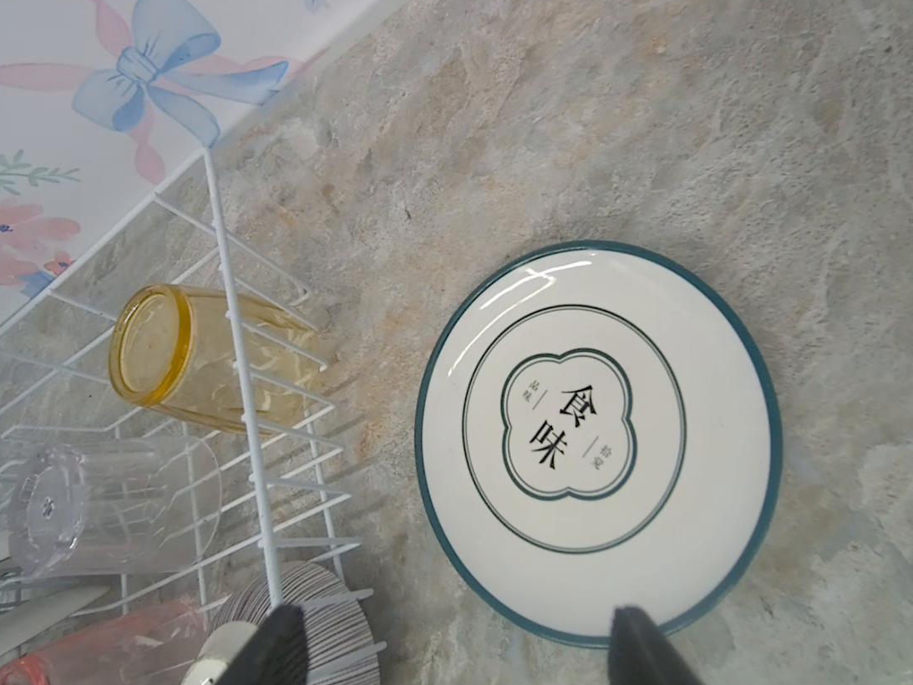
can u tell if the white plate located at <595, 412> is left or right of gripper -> right
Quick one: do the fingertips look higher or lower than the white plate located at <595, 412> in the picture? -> Lower
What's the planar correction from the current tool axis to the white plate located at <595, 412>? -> 0.073 meters to the right, 0.081 meters down
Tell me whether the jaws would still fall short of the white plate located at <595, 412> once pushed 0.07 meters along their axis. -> Yes
